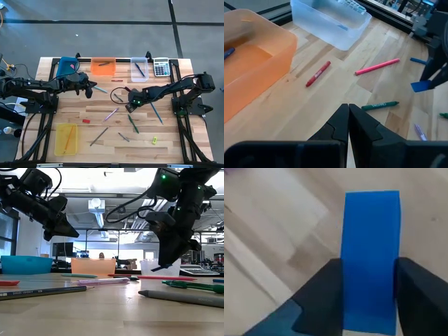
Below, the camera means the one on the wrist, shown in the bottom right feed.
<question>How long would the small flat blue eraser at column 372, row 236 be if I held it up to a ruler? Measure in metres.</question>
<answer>Somewhere around 0.047 m.</answer>
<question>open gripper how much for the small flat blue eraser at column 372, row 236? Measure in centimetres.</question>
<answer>I'd say 1.7 cm.</answer>
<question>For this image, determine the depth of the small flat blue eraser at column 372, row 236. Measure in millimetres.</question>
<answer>Estimated at 107 mm.</answer>
